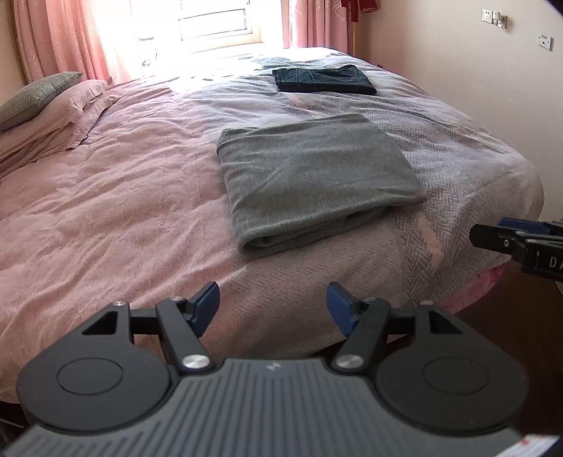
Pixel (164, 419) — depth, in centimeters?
Looks like 4.0 centimeters.

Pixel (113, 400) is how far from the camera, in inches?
1.6 inches.

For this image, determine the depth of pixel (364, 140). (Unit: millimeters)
Pixel (364, 140) sits about 412 millimeters away.

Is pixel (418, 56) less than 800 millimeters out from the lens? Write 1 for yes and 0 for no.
0

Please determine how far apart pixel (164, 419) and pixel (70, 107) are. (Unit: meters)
That's roughly 1.037 meters.

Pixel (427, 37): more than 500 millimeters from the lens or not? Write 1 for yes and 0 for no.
1

